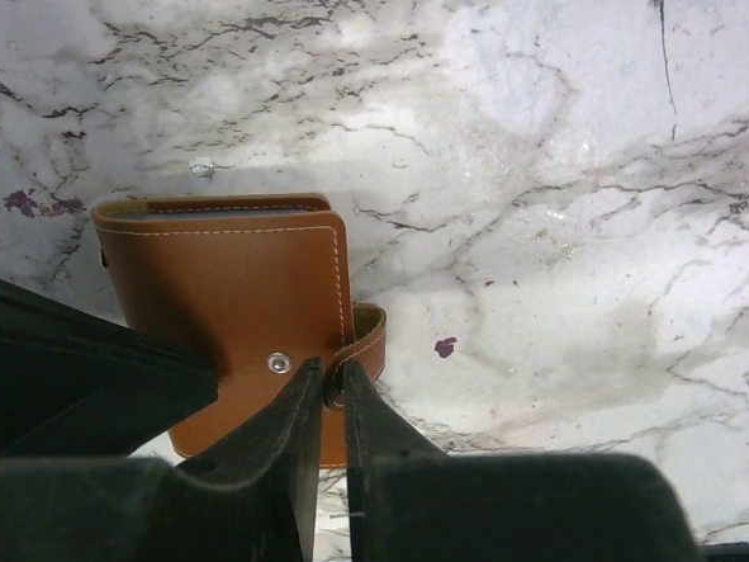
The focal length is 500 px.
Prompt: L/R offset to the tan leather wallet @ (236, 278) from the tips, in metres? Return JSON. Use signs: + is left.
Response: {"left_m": 0.029}

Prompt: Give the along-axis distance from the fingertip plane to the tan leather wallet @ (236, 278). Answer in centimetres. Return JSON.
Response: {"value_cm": 2.1}

